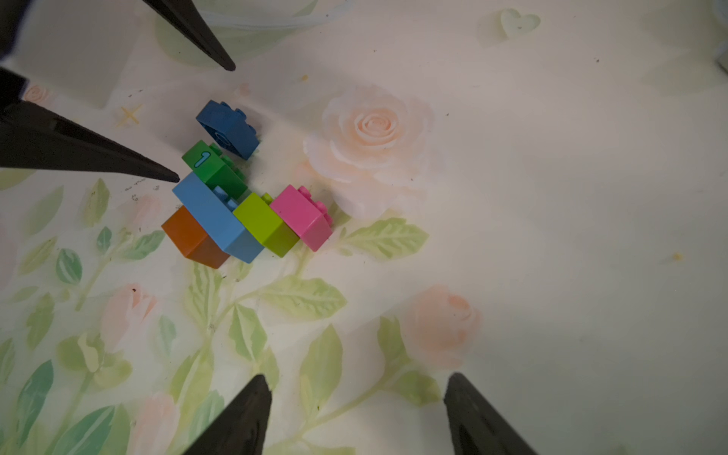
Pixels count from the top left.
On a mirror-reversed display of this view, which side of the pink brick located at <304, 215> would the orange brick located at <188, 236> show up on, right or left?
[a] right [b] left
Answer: [a]
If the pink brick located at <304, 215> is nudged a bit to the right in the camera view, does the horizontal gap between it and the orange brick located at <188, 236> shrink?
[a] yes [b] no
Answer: [b]
